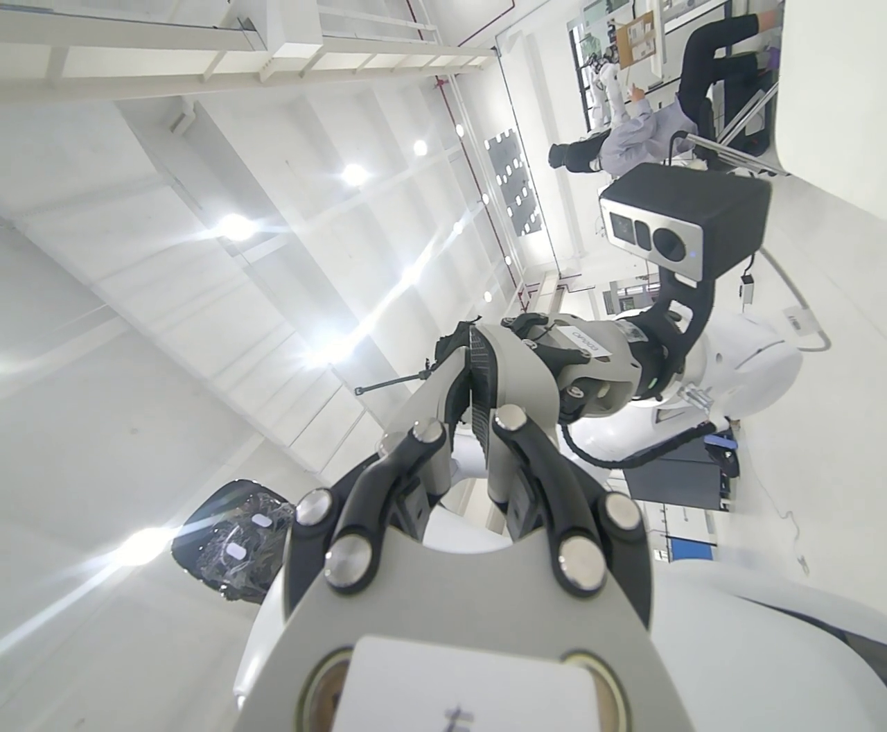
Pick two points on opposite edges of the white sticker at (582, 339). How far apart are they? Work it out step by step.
Real span ≈ 3.4 cm
Edges: (563, 325), (604, 356)
Span in the image = √((604 - 563)² + (356 - 325)²) = 51 px
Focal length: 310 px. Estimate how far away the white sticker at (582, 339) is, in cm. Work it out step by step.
Distance from the camera = focal length × real span / span in the image = 310 × 3.4 / 51 = 20.7 cm
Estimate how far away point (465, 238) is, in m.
7.26
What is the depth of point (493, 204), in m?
7.52
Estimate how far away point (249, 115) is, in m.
4.47
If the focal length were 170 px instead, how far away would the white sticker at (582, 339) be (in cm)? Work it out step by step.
Distance from the camera = focal length × real span / span in the image = 170 × 3.4 / 51 = 11.3 cm
